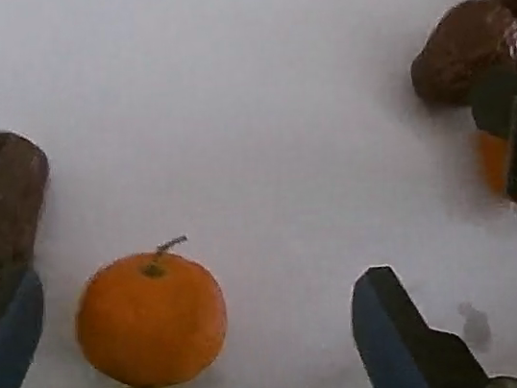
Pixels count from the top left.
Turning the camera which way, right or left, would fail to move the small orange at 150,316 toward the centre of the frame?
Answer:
right
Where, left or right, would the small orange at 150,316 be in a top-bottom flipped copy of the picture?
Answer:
left
